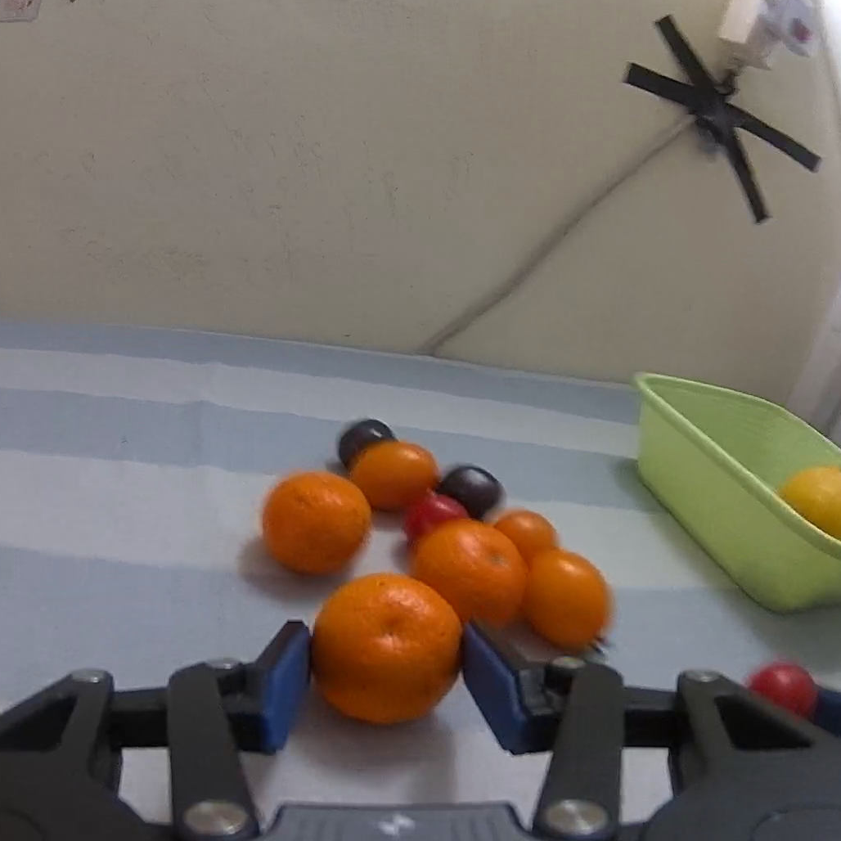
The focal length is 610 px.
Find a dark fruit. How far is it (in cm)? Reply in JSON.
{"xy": [369, 431], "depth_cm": 25.9}
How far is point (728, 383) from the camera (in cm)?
53.6
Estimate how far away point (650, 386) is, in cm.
33.5
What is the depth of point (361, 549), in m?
0.202
